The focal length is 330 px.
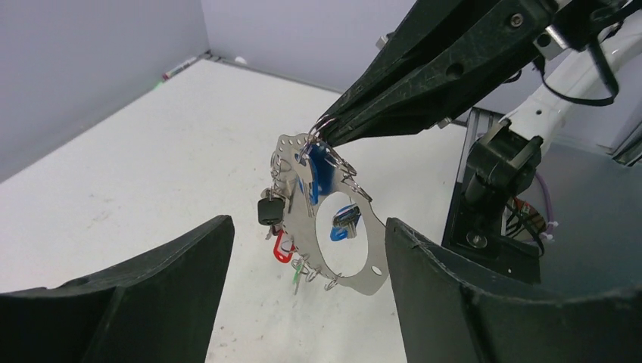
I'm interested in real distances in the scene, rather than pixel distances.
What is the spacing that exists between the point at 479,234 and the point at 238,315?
368 mm

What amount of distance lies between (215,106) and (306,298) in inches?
19.60

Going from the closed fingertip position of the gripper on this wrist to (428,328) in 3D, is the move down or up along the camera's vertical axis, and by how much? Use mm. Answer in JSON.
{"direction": "down", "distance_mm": 22}

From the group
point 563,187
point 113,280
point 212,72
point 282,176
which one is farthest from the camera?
point 212,72

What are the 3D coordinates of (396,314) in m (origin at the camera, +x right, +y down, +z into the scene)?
(0.099, 0.165, 0.417)

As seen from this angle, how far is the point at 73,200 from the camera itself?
20.87 inches

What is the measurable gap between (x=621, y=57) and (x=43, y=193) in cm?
84.3

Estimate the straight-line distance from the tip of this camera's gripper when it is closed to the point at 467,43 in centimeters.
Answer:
12.2

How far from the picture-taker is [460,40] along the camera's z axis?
0.167 meters

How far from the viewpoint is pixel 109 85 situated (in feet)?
2.357

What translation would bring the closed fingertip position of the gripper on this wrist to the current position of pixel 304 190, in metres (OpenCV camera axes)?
(-0.004, -0.014, 0.064)

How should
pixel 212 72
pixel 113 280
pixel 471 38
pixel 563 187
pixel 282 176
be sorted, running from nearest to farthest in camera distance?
1. pixel 113 280
2. pixel 471 38
3. pixel 282 176
4. pixel 563 187
5. pixel 212 72

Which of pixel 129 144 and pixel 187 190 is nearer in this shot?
pixel 187 190

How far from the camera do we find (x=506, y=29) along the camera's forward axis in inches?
6.15

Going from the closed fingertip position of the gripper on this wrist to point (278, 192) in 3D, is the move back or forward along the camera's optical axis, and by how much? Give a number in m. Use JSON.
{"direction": "forward", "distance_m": 0.082}

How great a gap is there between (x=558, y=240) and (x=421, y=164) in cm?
24.8

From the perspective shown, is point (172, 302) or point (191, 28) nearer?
point (172, 302)

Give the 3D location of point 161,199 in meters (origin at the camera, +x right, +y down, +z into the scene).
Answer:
(-0.260, 0.022, 0.538)

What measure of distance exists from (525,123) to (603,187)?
316 mm

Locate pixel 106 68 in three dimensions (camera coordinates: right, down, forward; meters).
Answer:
(-0.458, -0.253, 0.698)

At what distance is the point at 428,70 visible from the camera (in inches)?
6.92

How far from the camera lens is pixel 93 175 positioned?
570mm

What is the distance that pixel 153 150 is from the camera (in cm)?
62.3

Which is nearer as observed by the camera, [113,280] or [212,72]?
[113,280]

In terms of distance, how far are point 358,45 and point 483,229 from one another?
0.504m

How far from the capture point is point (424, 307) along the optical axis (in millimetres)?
92

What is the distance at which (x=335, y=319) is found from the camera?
1.345 ft
